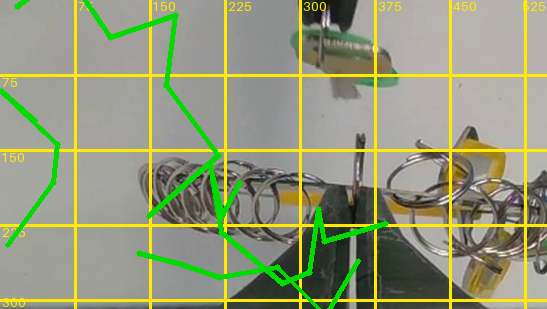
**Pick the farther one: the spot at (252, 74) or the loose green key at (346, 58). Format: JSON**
{"result": "spot at (252, 74)"}

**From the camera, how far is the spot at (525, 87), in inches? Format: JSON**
{"result_in": 14.1}

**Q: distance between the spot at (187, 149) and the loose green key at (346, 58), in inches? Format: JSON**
{"result_in": 12.9}

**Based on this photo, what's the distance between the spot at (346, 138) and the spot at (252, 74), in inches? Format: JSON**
{"result_in": 3.6}

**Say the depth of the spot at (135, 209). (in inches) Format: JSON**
{"result_in": 18.7}

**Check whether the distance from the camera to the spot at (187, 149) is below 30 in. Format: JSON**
{"result": true}

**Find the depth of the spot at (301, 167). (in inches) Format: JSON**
{"result_in": 16.5}

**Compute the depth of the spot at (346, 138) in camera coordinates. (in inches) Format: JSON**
{"result_in": 16.0}

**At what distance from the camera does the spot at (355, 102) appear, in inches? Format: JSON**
{"result_in": 16.1}

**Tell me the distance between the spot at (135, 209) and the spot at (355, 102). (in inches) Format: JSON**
{"result_in": 7.4}

